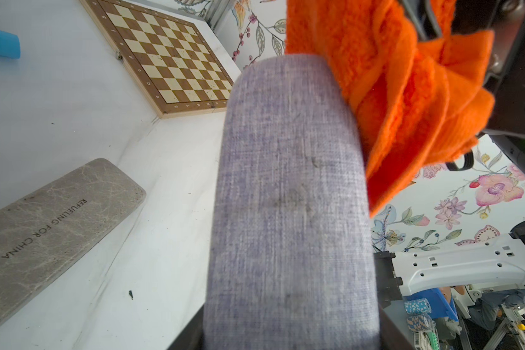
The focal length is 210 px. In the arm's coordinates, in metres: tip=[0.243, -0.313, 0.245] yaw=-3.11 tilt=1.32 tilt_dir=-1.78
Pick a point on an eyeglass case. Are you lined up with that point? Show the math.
Eyeglass case: pixel (292, 212)
Where the gripper would land if lowered straight down: (290, 304)
Gap right in the image: about -0.031 m
Gap up in the image: about 0.013 m
Image right, in the arm's axes = (cos(yaw), sin(yaw)) = (cos(-3.11), sin(-3.11)) = (-1.000, -0.032)
Image up, in the arm's axes = (-sin(yaw), cos(yaw)) = (0.032, -1.000)
Move = gap right * image right + gap up * image up = -0.031 * (-1.000, -0.032) + 0.013 * (0.032, -1.000) = (0.031, -0.012) m
Target = tip + move = (0.243, -0.313) + (0.031, -0.012) = (0.274, -0.325) m
Length of the move = sqrt(0.031^2 + (-0.012)^2) = 0.033 m
Lined up (within 0.02 m)? 0.033 >= 0.02, so no
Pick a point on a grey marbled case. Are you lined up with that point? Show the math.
Grey marbled case: pixel (57, 228)
Where the gripper would land if lowered straight down: (290, 304)
Gap right in the image: about -0.114 m
Gap up in the image: about 0.079 m
Image right, in the arm's axes = (cos(yaw), sin(yaw)) = (cos(-3.11), sin(-3.11)) = (-1.000, -0.032)
Image up, in the arm's axes = (-sin(yaw), cos(yaw)) = (0.032, -1.000)
Move = gap right * image right + gap up * image up = -0.114 * (-1.000, -0.032) + 0.079 * (0.032, -1.000) = (0.117, -0.075) m
Target = tip + move = (0.243, -0.313) + (0.117, -0.075) = (0.360, -0.388) m
Length of the move = sqrt(0.117^2 + (-0.075)^2) = 0.139 m
Lined up (within 0.02 m)? 0.139 >= 0.02, so no
